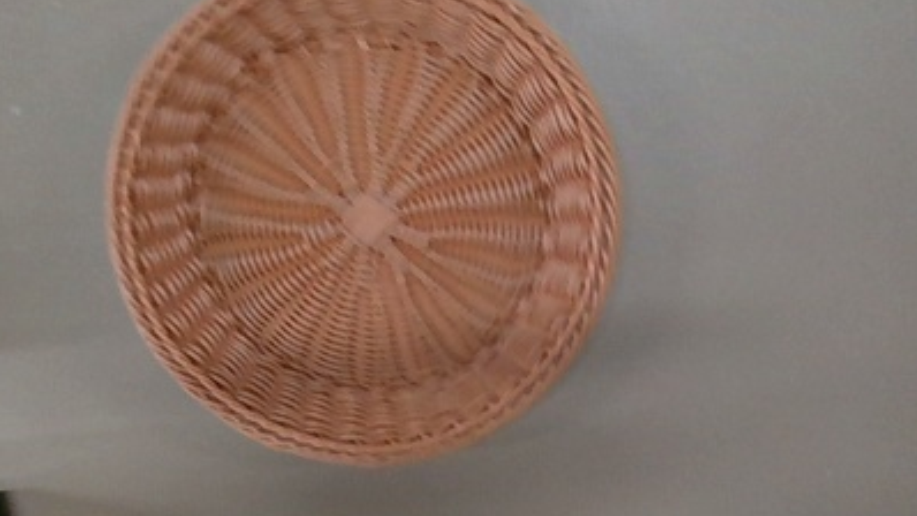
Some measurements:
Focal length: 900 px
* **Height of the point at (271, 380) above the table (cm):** 2.7
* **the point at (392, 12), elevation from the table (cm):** 2.7
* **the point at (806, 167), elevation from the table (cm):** 0.0
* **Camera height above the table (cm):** 57.3
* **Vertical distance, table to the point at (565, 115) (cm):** 4.6
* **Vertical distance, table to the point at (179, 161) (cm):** 2.9
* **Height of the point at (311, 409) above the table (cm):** 3.4
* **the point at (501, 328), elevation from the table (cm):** 1.6
